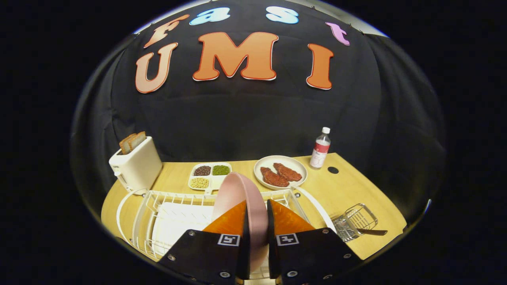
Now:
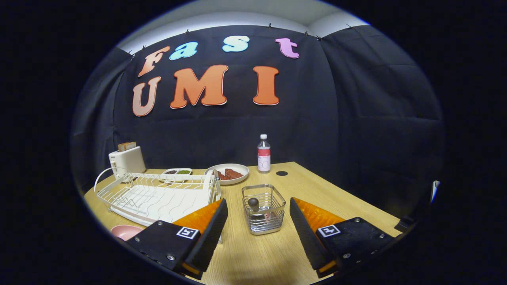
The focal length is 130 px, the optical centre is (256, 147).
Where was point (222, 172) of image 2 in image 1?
[273, 169]
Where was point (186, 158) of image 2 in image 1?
[214, 144]
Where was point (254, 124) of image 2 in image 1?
[304, 108]
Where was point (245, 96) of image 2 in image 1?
[297, 74]
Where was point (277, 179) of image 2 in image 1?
[332, 178]
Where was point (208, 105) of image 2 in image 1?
[251, 78]
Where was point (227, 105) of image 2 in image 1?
[275, 81]
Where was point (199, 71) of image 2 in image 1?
[237, 36]
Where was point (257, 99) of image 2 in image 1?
[310, 80]
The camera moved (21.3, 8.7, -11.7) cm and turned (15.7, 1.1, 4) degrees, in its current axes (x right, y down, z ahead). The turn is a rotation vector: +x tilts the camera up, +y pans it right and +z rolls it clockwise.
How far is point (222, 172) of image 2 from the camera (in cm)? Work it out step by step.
Same point in image 1: (273, 169)
Lens distortion: small
Corrected for the turn = (273, 169) rotated by (-15.7, -1.1, -4) degrees = (275, 207)
Shift in x = 275 - 222 = 53 px
Pixels from centre = 275 - 256 = 19 px
Depth = (focal length · move right - pixels from centre · move ahead) / shift = (130 · 21.3 - 19 · (-11.7)) / 53 = (2769 - (-222.3)) / 53 = 2991.3 / 53 = 56.4 cm
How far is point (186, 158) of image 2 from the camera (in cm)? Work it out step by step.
Same point in image 1: (214, 144)
Lens distortion: too large to triangulate
Depth by eye ≈ 67.1 cm
